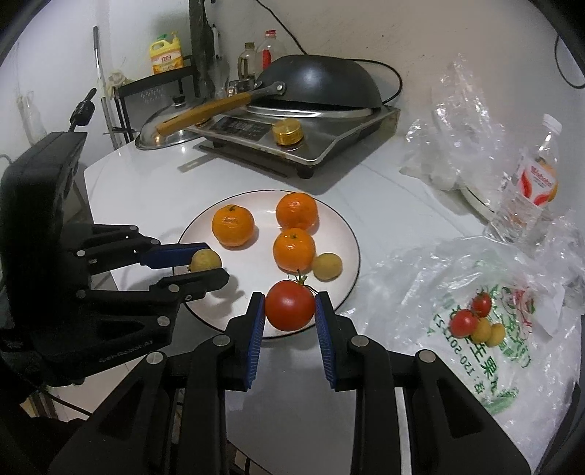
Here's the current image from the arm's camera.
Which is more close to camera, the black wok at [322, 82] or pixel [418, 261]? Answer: pixel [418, 261]
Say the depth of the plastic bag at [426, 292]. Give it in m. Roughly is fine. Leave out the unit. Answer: 0.16
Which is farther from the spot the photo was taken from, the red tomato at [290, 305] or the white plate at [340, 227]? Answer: white plate
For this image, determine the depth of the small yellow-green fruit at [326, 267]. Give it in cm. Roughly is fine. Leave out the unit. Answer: 20
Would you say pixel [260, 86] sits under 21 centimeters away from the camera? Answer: No.
